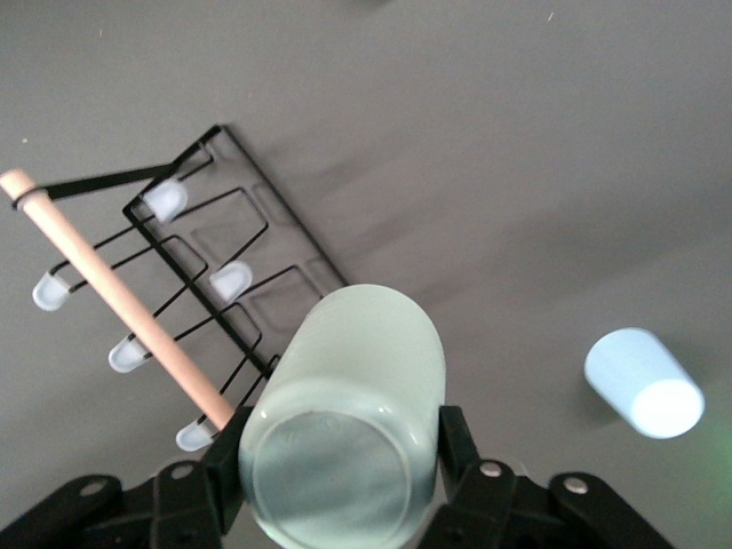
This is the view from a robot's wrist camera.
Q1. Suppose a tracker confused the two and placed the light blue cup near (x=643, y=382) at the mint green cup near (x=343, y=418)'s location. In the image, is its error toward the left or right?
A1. left

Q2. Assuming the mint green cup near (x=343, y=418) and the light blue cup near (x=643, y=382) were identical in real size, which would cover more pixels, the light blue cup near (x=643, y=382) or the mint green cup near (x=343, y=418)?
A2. the mint green cup

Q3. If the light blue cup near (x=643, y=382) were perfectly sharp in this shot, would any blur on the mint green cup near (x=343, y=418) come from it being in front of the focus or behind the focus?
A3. in front of the focus

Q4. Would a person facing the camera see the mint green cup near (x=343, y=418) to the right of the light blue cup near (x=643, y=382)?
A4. yes

